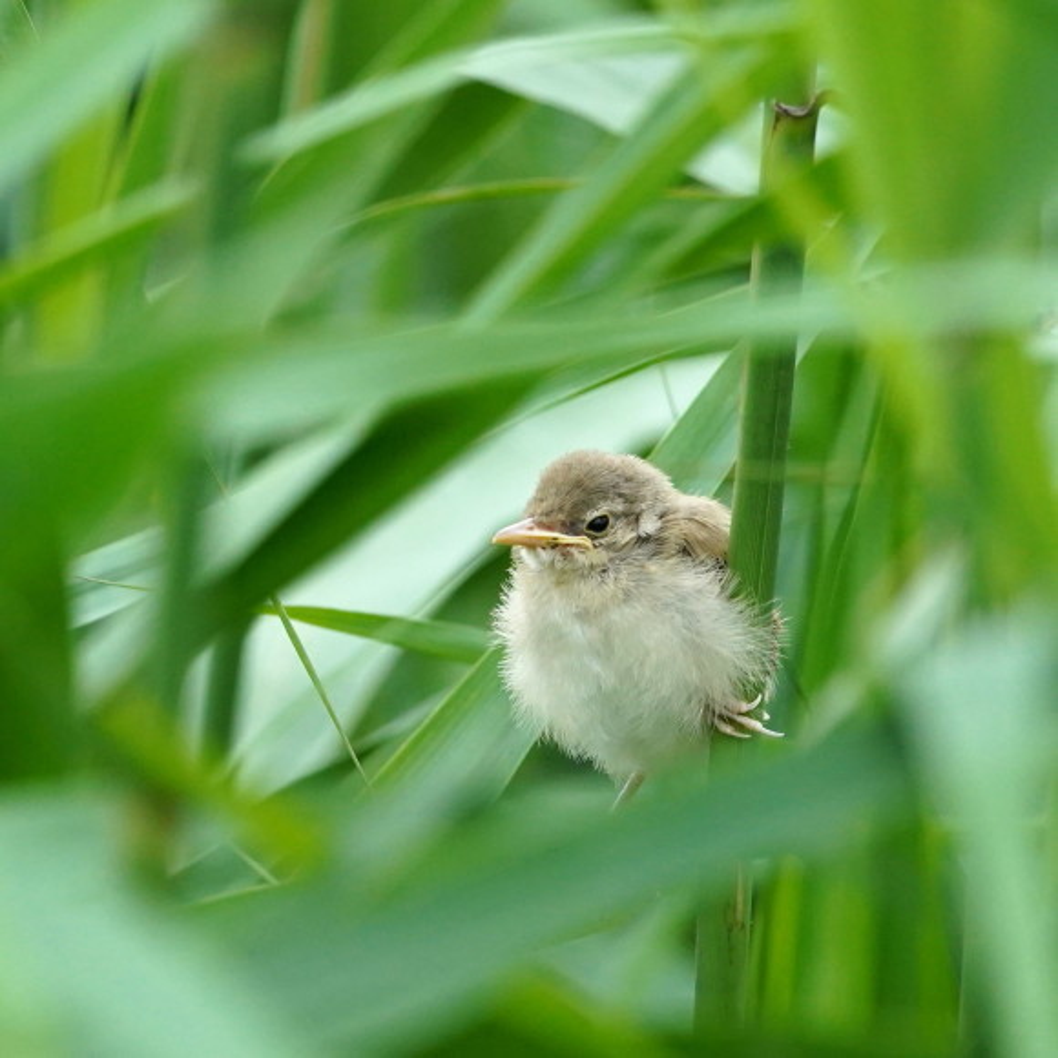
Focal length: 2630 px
1. How broad is the bird located at <628, 619>?
Options: 0.010 m | 0.021 m | 0.046 m
0.046 m
2. Which has the lower depth value, the green stem located at <754, 526> or the bird located at <628, 619>?
Options: the green stem | the bird
the green stem
